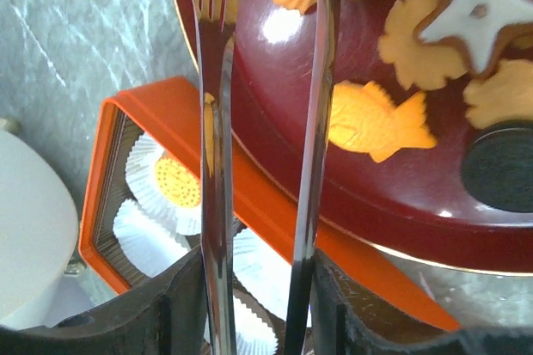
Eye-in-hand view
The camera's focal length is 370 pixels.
1. What side-to-side motion aligns the claw with the dark round seen at (520, 168)? (in m) Answer in JSON. Count right as positive.
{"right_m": 0.112}
2. In this wrist-cam shot, is the white star seen at (472, 21) right of the fingers? Answer in JSON.
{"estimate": true}
3. How much approach distance remains between the fingertips and the white star seen at (472, 21)? (in m) Answer in JSON.
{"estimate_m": 0.062}
